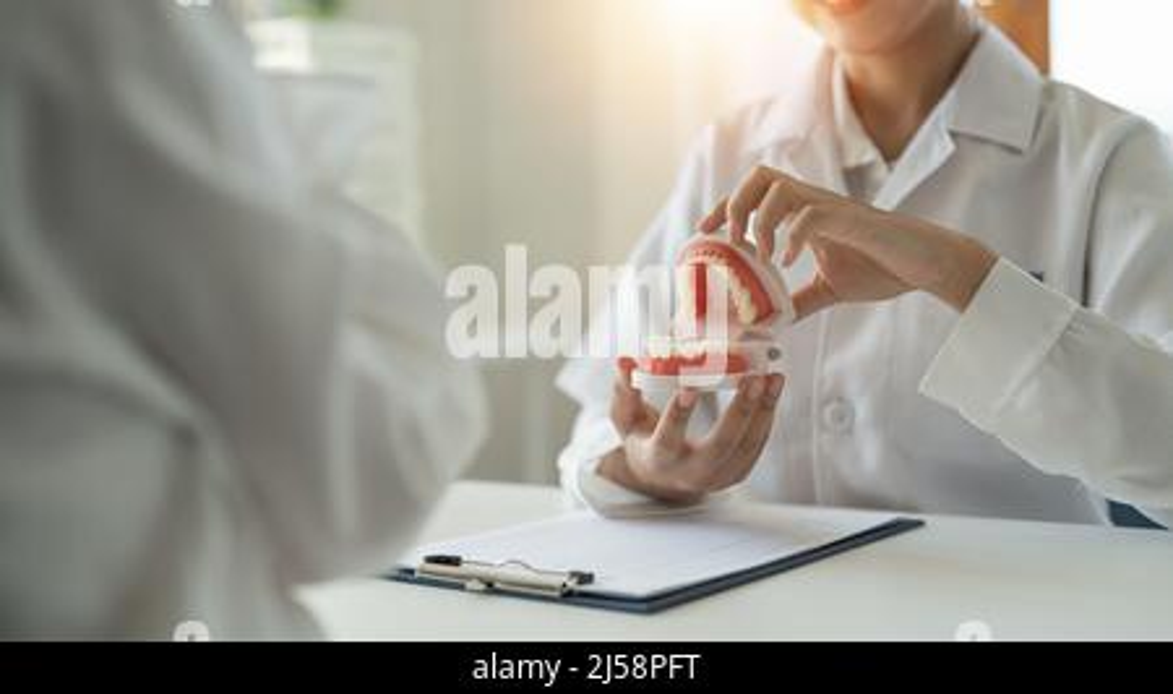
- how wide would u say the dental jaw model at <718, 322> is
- Around 7.2 centimetres
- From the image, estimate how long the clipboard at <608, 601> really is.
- Around 28.0 centimetres
